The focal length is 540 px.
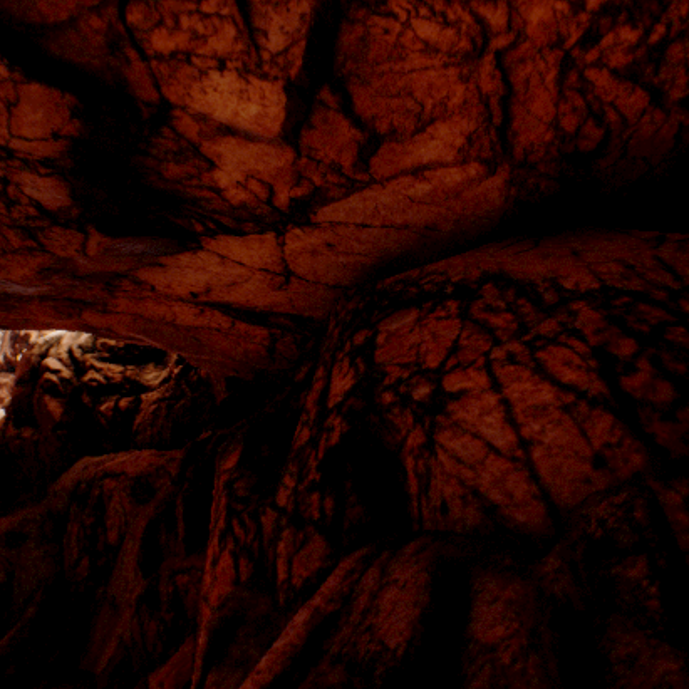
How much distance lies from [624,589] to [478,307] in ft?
10.1

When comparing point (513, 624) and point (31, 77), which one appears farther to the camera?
point (31, 77)

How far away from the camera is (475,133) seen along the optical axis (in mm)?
6530

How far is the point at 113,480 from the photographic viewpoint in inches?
1159

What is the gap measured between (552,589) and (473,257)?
400 cm

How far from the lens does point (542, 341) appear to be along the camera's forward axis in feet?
17.3

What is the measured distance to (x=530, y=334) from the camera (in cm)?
541

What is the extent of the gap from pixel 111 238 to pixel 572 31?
7.57 meters

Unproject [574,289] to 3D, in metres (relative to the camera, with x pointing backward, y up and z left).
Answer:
(-5.43, 0.60, -2.46)

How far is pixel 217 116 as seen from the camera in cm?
672

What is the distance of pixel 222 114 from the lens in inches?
263

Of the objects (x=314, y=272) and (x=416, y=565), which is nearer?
(x=416, y=565)

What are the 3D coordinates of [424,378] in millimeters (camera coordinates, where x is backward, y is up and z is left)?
(-5943, -335, -912)

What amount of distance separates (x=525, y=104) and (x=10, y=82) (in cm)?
607

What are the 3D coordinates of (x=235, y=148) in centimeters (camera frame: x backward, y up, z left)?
(-722, 269, 145)

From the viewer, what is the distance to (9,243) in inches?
362

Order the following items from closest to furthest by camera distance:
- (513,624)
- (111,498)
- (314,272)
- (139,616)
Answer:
1. (513,624)
2. (314,272)
3. (139,616)
4. (111,498)

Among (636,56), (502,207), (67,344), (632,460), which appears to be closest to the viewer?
(632,460)

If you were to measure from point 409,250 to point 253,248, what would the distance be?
268cm

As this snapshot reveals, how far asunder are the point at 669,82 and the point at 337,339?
541 centimetres

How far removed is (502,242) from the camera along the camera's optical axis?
731 centimetres

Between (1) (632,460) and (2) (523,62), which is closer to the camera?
(1) (632,460)

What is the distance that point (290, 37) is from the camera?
5.66 m
